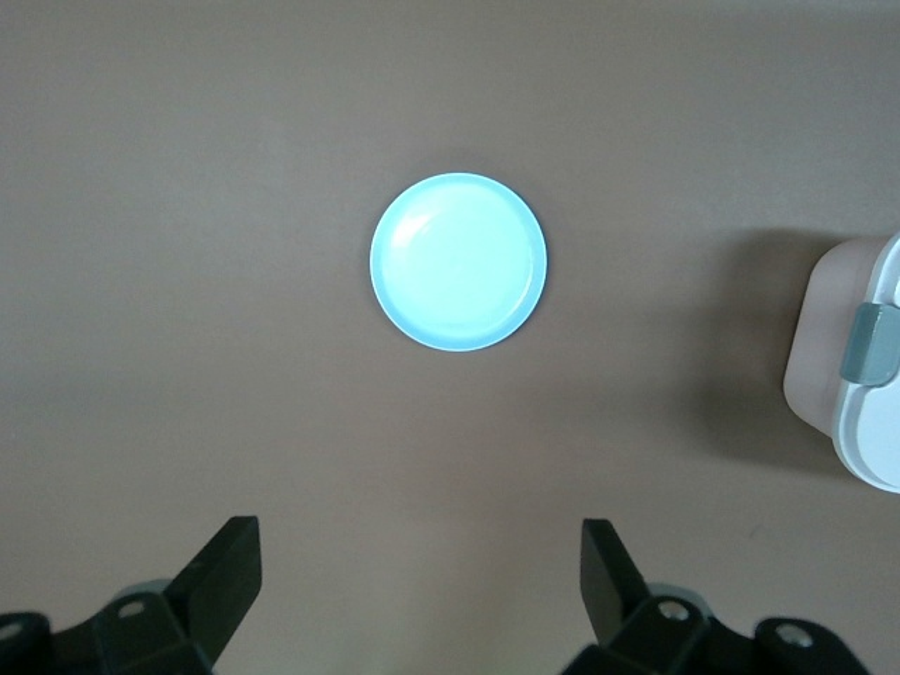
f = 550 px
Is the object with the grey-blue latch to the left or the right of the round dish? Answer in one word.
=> Right
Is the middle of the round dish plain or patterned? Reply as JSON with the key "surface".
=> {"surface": "plain"}
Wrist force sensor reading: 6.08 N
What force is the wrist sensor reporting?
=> 6.08 N
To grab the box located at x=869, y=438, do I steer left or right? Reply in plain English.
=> Right, as far as I can tell.
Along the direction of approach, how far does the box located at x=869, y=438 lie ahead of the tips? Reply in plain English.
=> It's 27.4 cm.
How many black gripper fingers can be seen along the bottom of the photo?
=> There are two black gripper fingers.
